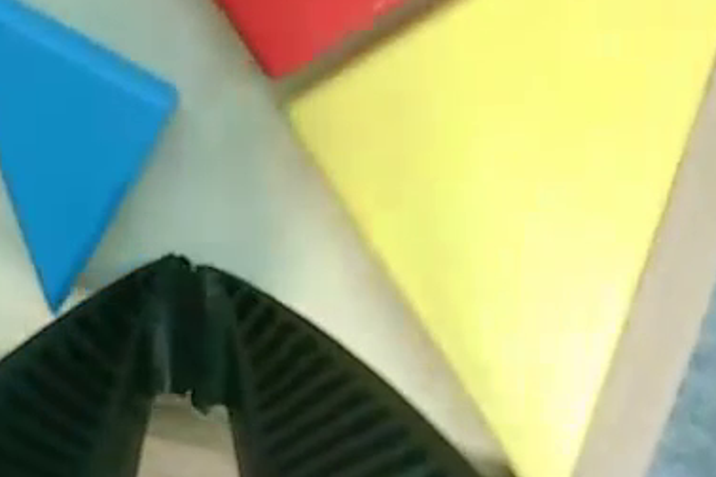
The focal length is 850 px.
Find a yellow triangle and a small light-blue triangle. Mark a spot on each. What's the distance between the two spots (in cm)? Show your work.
Yellow triangle: at (501, 148), depth ≈ 10.4 cm
Small light-blue triangle: at (76, 116), depth ≈ 10.6 cm
Offset in the image plane ≈ 5.2 cm
Depth offset = 10.6 - 10.4 = 0.2 cm
Straight-line distance = sqrt(offset in the image plane^2 + depth offset^2) = sqrt(5.2^2 + 0.2^2) = 5.2 cm
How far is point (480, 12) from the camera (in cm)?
10.0
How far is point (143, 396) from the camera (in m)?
0.10
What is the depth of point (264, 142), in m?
0.11
